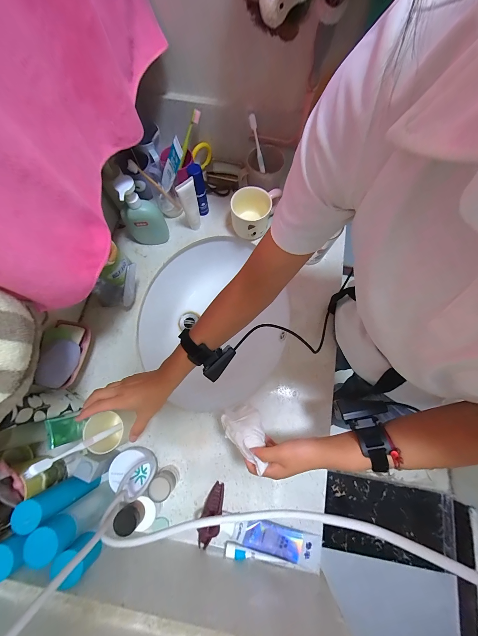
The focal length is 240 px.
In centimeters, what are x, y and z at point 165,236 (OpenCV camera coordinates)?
(-17.9, -19.6, 59.4)

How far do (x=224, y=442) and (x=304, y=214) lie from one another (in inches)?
17.13

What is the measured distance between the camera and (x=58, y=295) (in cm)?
28.7

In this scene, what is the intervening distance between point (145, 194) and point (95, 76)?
323 mm

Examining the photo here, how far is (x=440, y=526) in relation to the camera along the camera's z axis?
3.531ft

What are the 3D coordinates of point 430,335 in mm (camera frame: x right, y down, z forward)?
(174, 16, 217)

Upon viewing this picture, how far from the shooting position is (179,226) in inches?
24.89

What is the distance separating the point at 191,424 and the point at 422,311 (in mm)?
445

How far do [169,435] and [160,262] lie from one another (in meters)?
0.402

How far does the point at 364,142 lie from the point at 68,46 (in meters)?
0.341

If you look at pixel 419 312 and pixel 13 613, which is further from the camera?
pixel 13 613

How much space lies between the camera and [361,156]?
175mm

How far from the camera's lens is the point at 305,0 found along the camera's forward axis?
0.258 m

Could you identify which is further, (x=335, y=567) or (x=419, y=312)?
(x=335, y=567)

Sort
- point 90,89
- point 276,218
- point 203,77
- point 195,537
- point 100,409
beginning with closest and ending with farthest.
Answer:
1. point 276,218
2. point 90,89
3. point 100,409
4. point 195,537
5. point 203,77

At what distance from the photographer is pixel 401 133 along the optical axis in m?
0.146

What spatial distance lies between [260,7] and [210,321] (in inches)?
14.32

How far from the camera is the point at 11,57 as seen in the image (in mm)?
231

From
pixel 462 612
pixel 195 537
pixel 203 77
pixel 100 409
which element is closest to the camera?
pixel 100 409

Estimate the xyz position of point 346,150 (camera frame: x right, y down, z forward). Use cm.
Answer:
(8.0, -12.4, 18.1)

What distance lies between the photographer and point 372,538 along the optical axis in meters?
1.061

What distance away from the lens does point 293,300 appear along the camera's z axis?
1.850 ft

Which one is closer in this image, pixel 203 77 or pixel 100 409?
pixel 100 409
